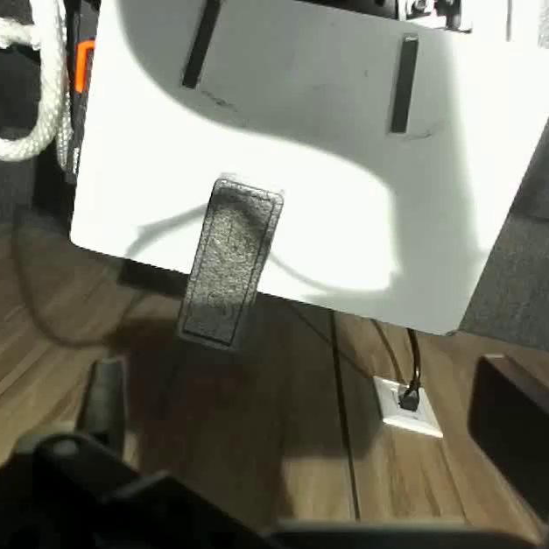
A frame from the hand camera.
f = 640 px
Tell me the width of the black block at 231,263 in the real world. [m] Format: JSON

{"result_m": 0.05}

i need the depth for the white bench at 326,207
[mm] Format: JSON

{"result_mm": 455}

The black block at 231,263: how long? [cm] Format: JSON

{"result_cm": 12}

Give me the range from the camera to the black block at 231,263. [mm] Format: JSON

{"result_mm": 453}

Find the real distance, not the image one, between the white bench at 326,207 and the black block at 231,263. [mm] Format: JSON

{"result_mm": 78}

